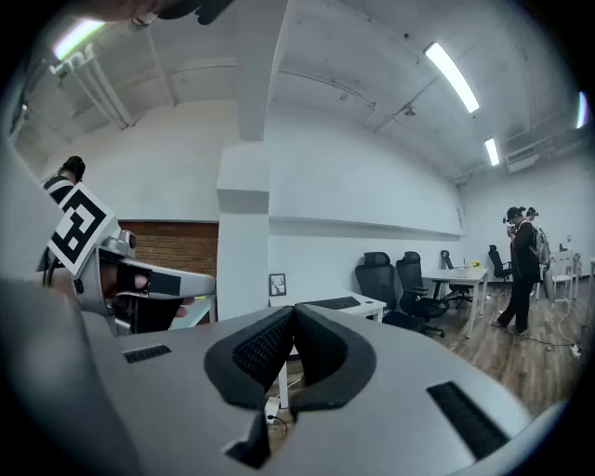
**Question:** Tell me: the spot at [284, 163] or the keyboard at [335, 303], which is nearer the camera? Answer in a sentence.
**Answer:** For the spot at [284, 163] versus the keyboard at [335, 303], closer to the camera is the keyboard at [335, 303].

**Question:** Tell me: the spot at [366, 191] or the spot at [205, 142], which is nearer the camera? Answer in a sentence.
**Answer:** For the spot at [366, 191] versus the spot at [205, 142], closer to the camera is the spot at [205, 142].

**Question:** Tell me: the spot at [172, 172] or the spot at [385, 259], which is nearer the camera? Answer in a sentence.
**Answer:** For the spot at [172, 172] versus the spot at [385, 259], closer to the camera is the spot at [172, 172].

